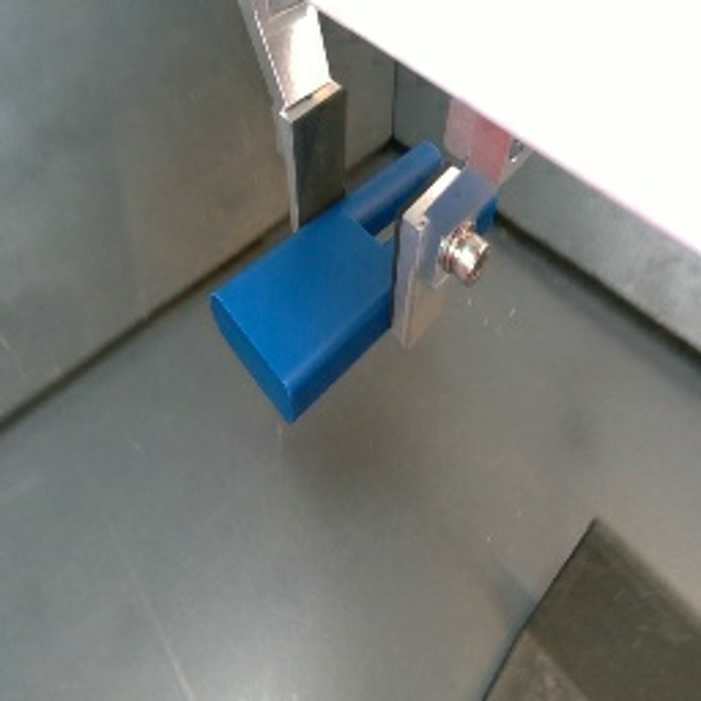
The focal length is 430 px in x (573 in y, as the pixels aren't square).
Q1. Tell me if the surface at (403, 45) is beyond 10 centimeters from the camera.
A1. no

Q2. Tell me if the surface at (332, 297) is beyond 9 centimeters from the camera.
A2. yes

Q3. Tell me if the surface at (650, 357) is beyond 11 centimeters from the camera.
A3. yes

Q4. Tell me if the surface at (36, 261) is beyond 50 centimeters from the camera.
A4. no

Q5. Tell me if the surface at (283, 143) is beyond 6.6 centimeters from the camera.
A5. yes

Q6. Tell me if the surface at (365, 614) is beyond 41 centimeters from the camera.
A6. no

